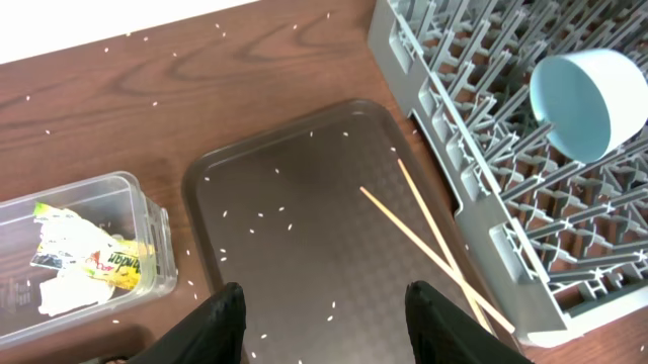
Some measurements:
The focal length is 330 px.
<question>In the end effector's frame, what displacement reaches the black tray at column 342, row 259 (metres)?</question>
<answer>Right by 0.020 m, down by 0.190 m, forward by 0.249 m.</answer>
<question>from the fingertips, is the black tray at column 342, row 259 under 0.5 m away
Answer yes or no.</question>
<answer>Yes.</answer>
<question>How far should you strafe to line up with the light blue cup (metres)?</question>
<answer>Right by 0.253 m.</answer>
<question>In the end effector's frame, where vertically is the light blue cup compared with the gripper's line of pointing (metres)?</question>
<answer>Up by 0.014 m.</answer>
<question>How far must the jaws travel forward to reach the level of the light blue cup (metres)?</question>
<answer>About 0.250 m.</answer>
